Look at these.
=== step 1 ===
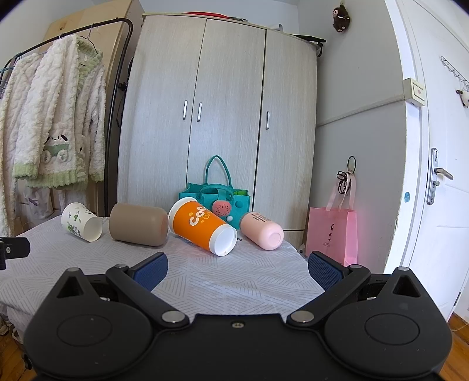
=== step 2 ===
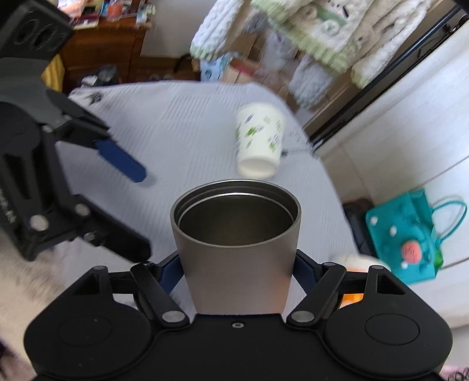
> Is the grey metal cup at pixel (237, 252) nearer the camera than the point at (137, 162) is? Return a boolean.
true
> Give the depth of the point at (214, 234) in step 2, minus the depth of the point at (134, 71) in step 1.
-28.9 inches
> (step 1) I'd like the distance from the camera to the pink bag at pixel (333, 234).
approx. 35.4 inches
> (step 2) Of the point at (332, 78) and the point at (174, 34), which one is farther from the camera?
the point at (174, 34)
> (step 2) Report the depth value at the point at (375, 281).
approx. 2.7 inches
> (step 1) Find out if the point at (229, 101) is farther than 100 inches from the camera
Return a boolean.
false
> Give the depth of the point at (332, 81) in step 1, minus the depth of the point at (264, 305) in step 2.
36.5 inches
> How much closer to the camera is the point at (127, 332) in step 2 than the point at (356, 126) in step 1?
32.4 inches
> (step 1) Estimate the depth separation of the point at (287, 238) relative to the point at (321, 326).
approx. 48.0 inches
